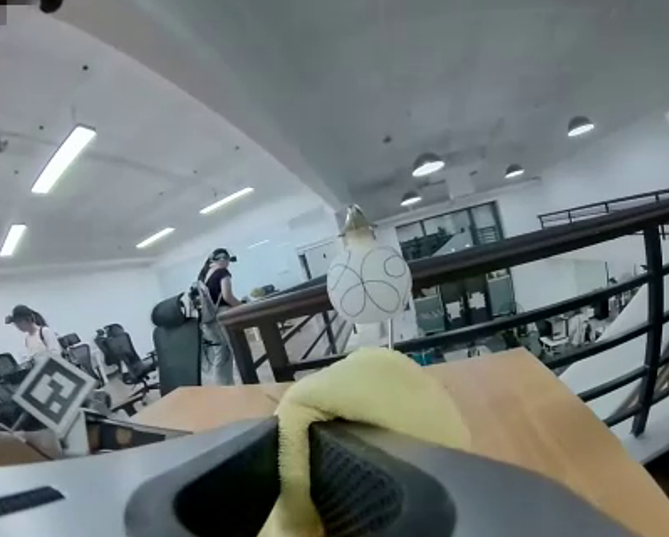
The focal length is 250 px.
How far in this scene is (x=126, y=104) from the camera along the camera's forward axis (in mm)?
2138

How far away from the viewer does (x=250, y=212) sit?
553.8cm

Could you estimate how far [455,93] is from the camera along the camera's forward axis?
149.79 inches

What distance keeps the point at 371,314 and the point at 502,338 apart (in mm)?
6845

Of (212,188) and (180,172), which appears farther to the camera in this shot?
(212,188)

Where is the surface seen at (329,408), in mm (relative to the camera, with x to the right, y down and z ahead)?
(-1, 56, 93)

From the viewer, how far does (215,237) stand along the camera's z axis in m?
5.564

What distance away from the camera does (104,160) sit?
8.885 feet

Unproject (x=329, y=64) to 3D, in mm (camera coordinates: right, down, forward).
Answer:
(6, -2530, 2741)

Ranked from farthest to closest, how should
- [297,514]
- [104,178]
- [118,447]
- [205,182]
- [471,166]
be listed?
[471,166], [205,182], [104,178], [118,447], [297,514]

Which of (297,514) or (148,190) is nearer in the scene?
(297,514)

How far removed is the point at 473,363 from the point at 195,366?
1.211 meters

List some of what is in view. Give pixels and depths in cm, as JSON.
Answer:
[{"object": "cloth", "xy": [354, 393], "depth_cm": 9.5}]

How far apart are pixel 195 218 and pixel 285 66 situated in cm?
419.5

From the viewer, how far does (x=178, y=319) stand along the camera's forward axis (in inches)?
47.36

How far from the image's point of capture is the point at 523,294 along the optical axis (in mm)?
6830

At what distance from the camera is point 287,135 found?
1849mm

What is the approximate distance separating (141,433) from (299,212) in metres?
5.513
